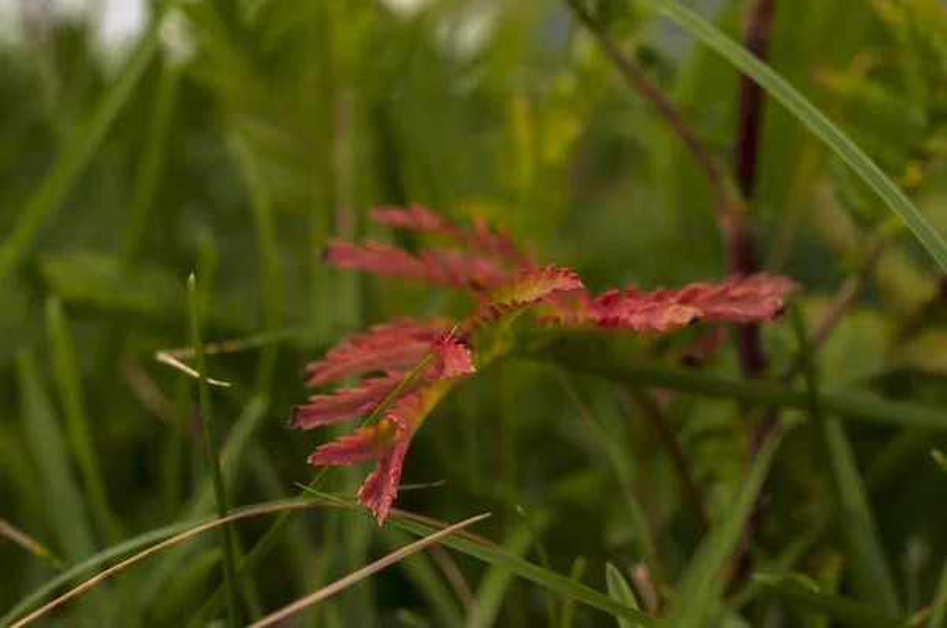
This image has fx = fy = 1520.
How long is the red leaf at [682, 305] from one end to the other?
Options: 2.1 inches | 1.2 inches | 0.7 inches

1.2 inches

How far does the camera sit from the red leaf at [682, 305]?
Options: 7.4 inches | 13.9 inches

7.4 inches

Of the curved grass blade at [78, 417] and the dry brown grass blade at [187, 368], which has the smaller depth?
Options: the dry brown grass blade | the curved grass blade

the dry brown grass blade

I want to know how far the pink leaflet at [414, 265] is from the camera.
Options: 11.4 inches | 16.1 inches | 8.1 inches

8.1 inches

